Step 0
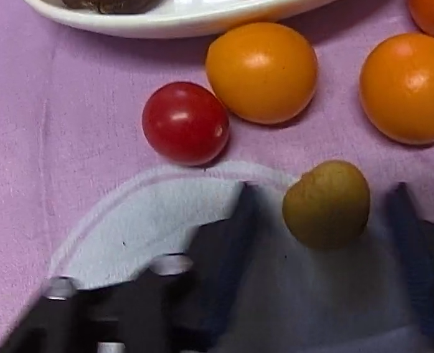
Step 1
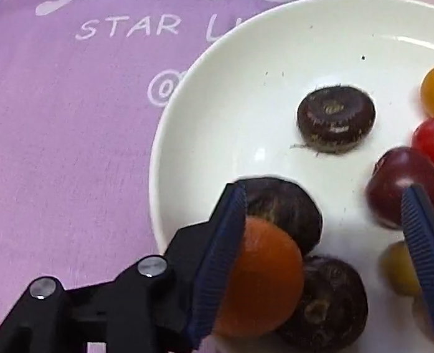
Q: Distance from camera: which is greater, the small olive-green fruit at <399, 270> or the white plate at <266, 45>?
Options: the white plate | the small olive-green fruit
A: the white plate
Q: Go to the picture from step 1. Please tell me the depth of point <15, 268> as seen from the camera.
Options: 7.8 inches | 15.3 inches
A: 7.8 inches
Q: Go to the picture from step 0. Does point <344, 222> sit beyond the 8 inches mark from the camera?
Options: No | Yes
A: No
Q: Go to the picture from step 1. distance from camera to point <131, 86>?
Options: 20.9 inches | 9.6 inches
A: 9.6 inches
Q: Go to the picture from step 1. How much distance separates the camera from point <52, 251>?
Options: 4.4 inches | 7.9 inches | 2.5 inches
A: 7.9 inches
